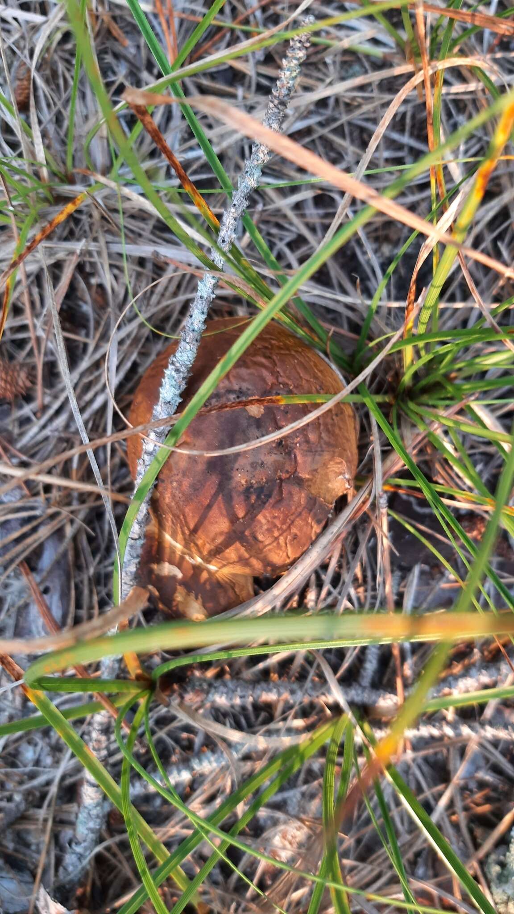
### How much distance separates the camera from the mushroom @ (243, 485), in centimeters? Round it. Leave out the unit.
22

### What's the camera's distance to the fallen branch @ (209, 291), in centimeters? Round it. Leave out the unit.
21

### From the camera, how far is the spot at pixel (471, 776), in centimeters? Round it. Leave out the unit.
29

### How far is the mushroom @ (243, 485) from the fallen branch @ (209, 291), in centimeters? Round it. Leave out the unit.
6

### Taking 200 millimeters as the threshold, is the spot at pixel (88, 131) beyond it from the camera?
yes

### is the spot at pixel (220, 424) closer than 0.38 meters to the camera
yes

